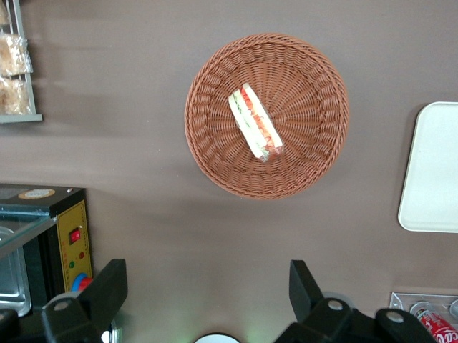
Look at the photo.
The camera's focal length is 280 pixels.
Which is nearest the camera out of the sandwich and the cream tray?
The sandwich
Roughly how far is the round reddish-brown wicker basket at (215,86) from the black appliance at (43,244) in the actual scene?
42.7 centimetres
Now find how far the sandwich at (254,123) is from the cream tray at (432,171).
39.1 centimetres
